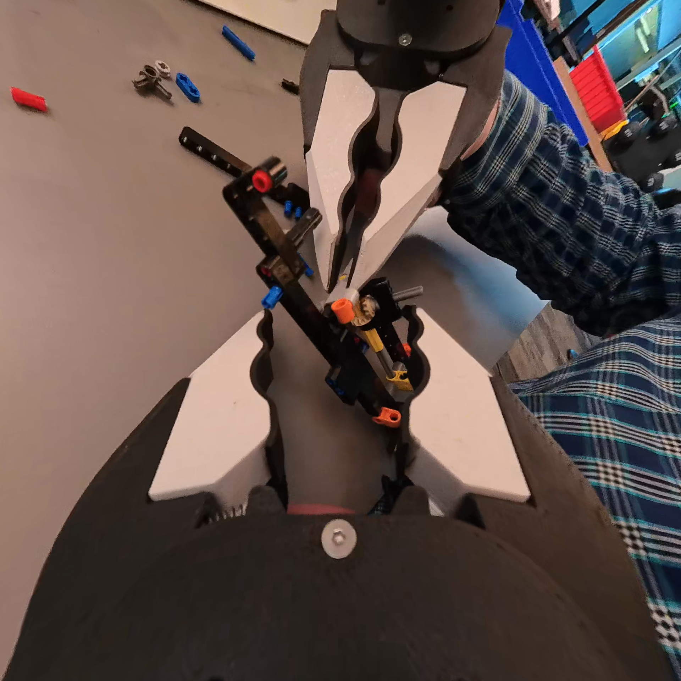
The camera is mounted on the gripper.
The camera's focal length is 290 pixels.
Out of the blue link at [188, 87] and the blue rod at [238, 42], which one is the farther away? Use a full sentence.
As for the blue link at [188, 87] and the blue rod at [238, 42], the farther away is the blue rod.
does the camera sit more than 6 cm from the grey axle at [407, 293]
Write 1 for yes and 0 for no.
1
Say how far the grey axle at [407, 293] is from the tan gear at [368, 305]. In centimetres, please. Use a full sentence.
The distance of the grey axle at [407, 293] from the tan gear at [368, 305] is about 2.2 cm.
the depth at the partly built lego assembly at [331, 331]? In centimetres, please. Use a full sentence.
The camera is separated from the partly built lego assembly at [331, 331] by 12.6 cm.
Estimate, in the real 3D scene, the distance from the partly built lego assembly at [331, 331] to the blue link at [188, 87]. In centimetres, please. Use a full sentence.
The segment joining the partly built lego assembly at [331, 331] and the blue link at [188, 87] has a length of 17.6 cm.
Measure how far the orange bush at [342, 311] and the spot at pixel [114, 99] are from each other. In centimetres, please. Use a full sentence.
Measured in 3D, the distance from the orange bush at [342, 311] to the spot at pixel [114, 99] is 16.4 cm.
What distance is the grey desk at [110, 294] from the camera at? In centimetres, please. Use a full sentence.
The distance between the lens and the grey desk at [110, 294] is 12.4 cm.
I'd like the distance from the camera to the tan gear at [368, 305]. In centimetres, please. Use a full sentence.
The tan gear at [368, 305] lies at roughly 13.6 cm from the camera.
